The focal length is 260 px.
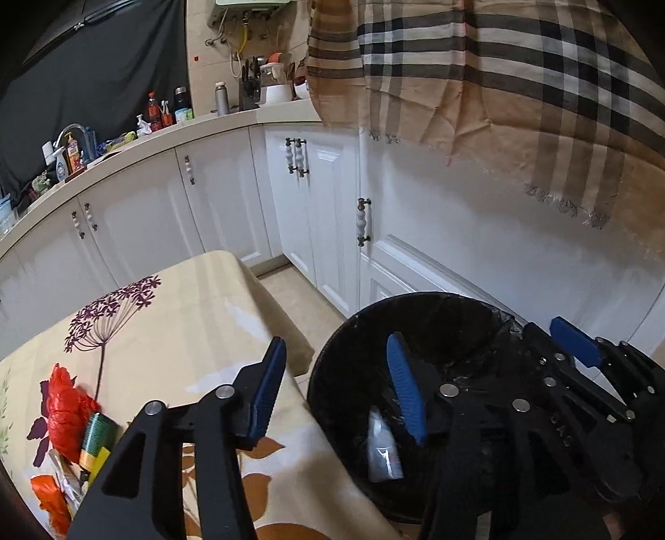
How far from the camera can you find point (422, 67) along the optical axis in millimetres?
232

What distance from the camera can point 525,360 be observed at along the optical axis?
0.795 ft

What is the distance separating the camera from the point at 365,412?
30.7cm

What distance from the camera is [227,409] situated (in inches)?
2.67

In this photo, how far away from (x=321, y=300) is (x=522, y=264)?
876 millimetres

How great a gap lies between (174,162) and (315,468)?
1010 millimetres

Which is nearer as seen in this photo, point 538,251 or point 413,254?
point 538,251

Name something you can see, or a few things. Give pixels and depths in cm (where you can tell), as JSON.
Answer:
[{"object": "cluttered counter", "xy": [124, 141]}, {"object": "black-lined trash bin", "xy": [333, 374], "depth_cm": 27.5}, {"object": "white wrapper", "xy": [382, 447], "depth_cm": 26.1}, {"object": "plaid cloth", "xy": [499, 83]}, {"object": "cream floral cloth", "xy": [174, 324], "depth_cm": 20.4}, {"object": "red wrapper", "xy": [66, 411]}]

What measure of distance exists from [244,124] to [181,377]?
0.96 meters

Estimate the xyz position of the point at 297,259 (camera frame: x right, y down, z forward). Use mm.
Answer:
(-168, -83, 1106)

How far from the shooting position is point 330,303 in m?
1.08

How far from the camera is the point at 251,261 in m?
1.20

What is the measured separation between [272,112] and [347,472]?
896mm

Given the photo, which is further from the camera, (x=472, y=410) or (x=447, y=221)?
(x=447, y=221)

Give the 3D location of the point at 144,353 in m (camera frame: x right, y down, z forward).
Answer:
(-0.174, 0.068, 0.176)

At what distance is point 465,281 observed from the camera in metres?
0.41

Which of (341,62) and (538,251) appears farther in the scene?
(341,62)

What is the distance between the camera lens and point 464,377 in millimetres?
334
